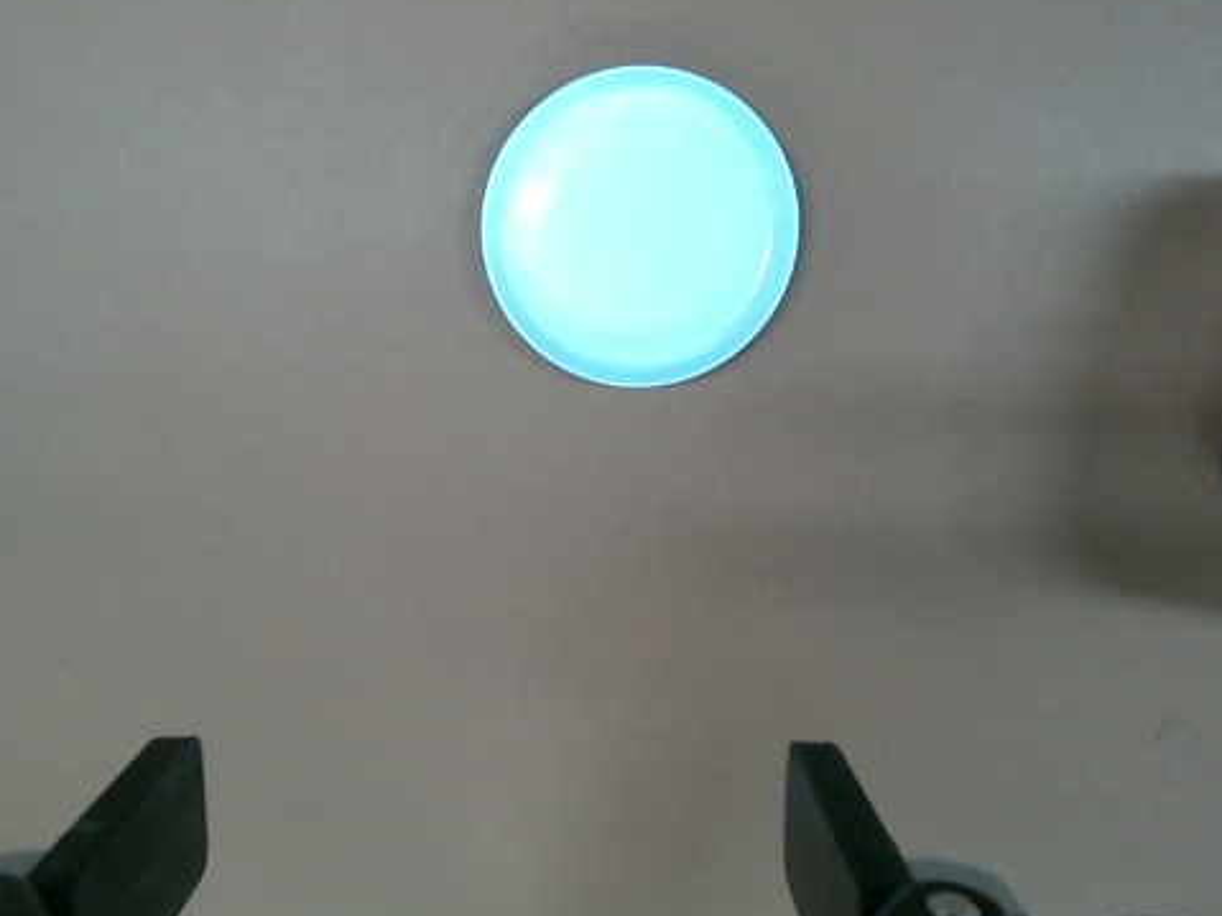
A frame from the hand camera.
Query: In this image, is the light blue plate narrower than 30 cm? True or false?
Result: true
